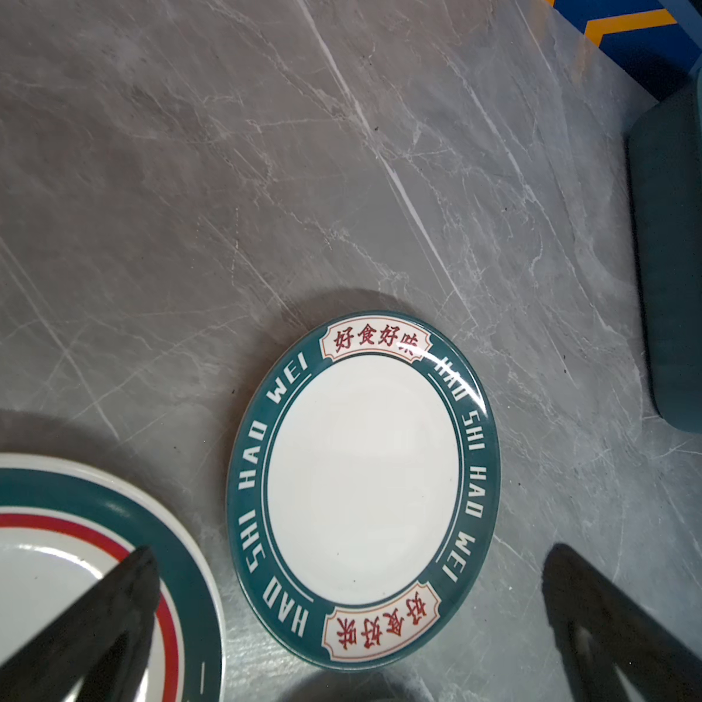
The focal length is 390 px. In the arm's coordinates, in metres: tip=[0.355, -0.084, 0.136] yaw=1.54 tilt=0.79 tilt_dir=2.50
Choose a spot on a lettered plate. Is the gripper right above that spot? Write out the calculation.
Lettered plate: at (365, 457)
Going straight down, the gripper lands at: (243, 490)
Gap right in the image ≈ 0.077 m
Gap up in the image ≈ 0.008 m
Image right, in the arm's axes = (cos(yaw), sin(yaw)) = (cos(1.54), sin(1.54)) = (0.031, 1.000)
Image up, in the arm's axes = (-sin(yaw), cos(yaw)) = (-1.000, 0.031)
Move = gap right × image right + gap up × image up = 0.077 × (0.031, 1.000) + 0.008 × (-1.000, 0.031) = (-0.006, 0.077) m
Goal = tip + move = (0.355, -0.084) + (-0.006, 0.077) = (0.349, -0.007) m
Length of the move = √((-0.006)² + 0.077²) = 0.077 m
Lined up (within 0.02 m)? 0.077 ≥ 0.02, so no
